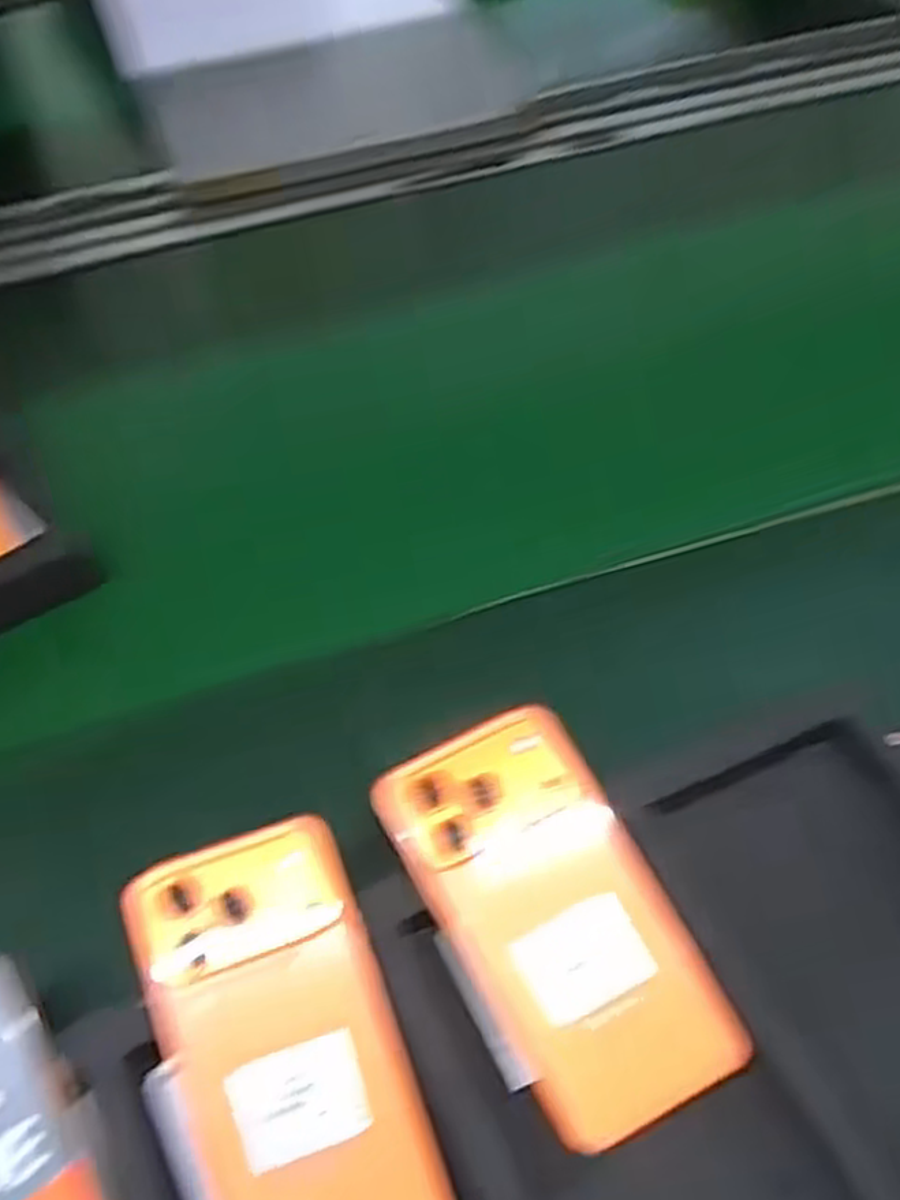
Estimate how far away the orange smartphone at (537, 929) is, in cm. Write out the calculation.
Opposite edges: (444, 742), (661, 1117)
True span across the view ≈ 17.2 cm
Span in the image = √((661 - 444)² + (1117 - 742)²) = 433 px
Focal length ≈ 990 px
Depth = focal length · true span / span in the image = 990 · 17.2 / 433 = 39.3 cm
